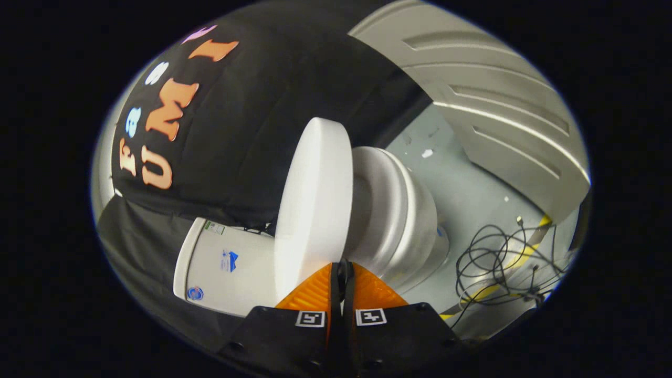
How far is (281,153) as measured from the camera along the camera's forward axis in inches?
34.94

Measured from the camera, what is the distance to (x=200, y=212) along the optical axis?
978 mm

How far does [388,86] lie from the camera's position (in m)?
0.72

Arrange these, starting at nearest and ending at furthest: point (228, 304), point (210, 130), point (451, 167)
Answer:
point (228, 304) < point (451, 167) < point (210, 130)

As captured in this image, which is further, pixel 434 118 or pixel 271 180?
pixel 271 180

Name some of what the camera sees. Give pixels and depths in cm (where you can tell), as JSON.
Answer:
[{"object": "pale floor", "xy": [461, 183], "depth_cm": 50.9}, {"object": "white lid", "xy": [315, 205]}, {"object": "grey ribbed panel wall", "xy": [499, 105]}]

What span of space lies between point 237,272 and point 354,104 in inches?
37.98

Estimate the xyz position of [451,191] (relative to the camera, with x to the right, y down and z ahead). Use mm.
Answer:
(396, -19, 533)

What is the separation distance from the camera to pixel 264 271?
1.486ft

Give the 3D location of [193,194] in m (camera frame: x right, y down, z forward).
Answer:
(-1.052, -0.012, 0.885)

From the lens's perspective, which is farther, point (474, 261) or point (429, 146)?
point (429, 146)

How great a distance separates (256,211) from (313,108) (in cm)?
88.8

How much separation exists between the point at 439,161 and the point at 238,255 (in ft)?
2.73

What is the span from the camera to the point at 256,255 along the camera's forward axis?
489 millimetres

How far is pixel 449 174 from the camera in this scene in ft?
1.84

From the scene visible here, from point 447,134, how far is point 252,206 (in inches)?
49.95

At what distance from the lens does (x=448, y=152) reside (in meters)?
0.59

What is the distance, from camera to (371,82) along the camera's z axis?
2.263ft
